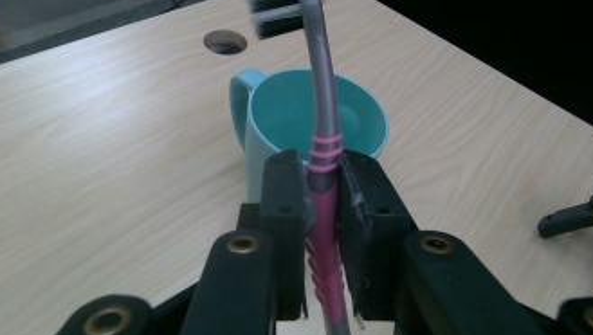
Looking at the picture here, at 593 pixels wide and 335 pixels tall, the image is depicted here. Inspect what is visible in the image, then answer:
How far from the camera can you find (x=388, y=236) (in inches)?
3.08

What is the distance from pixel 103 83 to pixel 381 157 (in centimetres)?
27.1

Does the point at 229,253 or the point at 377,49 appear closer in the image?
the point at 229,253

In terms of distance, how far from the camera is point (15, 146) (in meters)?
0.300

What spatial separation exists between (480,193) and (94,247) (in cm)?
32.0

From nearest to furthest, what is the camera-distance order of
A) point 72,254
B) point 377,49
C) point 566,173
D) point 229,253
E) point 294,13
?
point 229,253
point 294,13
point 72,254
point 566,173
point 377,49

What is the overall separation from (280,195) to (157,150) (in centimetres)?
26.5

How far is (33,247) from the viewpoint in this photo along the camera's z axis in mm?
255

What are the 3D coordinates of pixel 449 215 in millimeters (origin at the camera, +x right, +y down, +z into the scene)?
(129, 40, 336)

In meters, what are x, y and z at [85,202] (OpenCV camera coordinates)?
(-0.156, 0.026, 0.282)

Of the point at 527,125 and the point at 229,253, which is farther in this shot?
the point at 527,125

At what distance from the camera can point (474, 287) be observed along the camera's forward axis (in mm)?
63

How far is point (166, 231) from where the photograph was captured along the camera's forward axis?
28.0cm

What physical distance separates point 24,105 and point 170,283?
0.214m

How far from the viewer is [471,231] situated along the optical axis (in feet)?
1.081

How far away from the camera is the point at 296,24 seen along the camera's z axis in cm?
9.3

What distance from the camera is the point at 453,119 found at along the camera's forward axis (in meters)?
0.419

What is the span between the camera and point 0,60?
1281 millimetres

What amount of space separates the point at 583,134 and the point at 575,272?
7.82 inches

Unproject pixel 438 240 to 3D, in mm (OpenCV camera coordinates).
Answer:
(27, 14, 75)

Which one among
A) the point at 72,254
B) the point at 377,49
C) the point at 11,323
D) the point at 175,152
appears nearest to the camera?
the point at 11,323

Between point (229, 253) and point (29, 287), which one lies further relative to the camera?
point (29, 287)

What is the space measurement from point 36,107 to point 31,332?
196 millimetres
